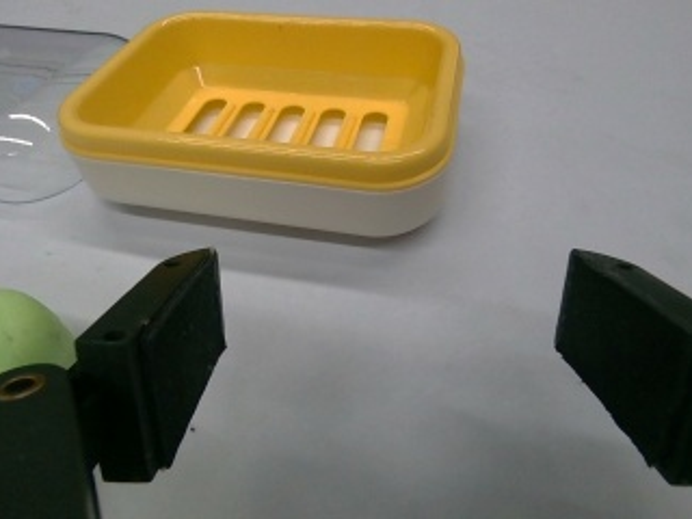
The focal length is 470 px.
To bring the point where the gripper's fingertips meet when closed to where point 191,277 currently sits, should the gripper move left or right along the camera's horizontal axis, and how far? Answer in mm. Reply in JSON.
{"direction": "left", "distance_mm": 37}

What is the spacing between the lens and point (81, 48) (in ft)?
0.853

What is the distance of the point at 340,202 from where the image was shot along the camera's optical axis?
13.9cm

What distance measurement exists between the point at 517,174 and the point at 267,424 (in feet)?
0.418

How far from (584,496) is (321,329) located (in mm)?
77

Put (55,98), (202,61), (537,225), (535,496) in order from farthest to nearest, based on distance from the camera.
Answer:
1. (55,98)
2. (202,61)
3. (537,225)
4. (535,496)

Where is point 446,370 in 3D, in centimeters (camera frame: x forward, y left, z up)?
(12.8, -2.7, -3.0)

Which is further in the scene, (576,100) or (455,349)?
(576,100)

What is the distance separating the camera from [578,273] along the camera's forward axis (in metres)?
0.089

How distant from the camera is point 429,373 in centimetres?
12.7

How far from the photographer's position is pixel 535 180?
0.574 ft

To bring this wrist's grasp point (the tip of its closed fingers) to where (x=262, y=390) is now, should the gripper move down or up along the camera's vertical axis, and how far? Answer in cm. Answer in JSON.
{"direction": "down", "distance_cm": 2.9}

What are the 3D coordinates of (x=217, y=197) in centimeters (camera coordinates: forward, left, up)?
(15.0, 4.1, 2.0)

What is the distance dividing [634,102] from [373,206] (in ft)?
0.483

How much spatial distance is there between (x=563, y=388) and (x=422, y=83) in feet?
0.414

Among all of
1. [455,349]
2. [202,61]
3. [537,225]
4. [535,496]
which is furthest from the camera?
[202,61]

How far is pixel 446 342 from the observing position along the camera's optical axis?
13.3 cm

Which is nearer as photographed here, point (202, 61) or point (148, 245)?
point (148, 245)

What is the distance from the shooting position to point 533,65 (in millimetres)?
229

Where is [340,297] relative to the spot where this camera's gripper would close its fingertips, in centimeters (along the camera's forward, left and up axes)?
(3.2, 1.1, -0.5)

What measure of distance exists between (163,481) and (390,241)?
0.095 meters

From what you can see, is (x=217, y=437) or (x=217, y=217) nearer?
(x=217, y=437)

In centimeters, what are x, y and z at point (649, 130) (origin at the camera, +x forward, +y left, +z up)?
(19.2, -12.6, 5.3)

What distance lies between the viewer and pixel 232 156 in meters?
0.138

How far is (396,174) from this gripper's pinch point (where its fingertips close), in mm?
36

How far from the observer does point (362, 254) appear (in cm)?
15.6
